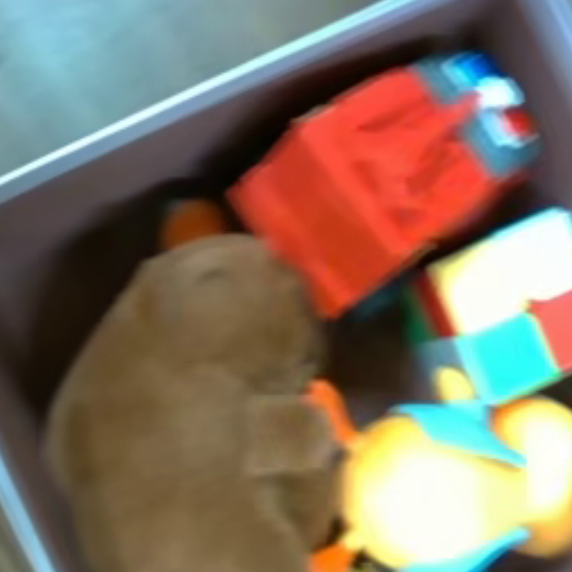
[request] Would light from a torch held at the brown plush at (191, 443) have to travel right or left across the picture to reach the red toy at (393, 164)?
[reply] right
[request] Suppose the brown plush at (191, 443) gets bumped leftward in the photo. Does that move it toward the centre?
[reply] no
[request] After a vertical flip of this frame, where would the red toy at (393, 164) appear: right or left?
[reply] right
